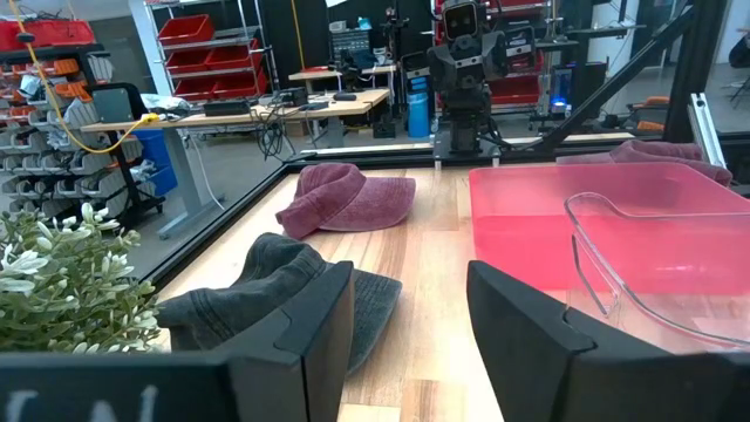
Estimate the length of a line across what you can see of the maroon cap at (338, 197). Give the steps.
Physical span ≈ 17.3 cm
Opposite edges: (292, 203), (415, 189)
Span in pixels = √((415 - 292)² + (203 - 189)²) = 124 px
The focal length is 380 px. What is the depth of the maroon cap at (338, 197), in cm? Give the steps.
Distance from the camera = focal length · physical span / span in pixels = 380 · 17.3 / 124 = 53.0 cm
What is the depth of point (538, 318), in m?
0.070
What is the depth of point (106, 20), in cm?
342.6
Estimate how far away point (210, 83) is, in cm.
355.6
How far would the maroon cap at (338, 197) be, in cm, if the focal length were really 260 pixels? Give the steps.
Distance from the camera = focal length · physical span / span in pixels = 260 · 17.3 / 124 = 36.3 cm
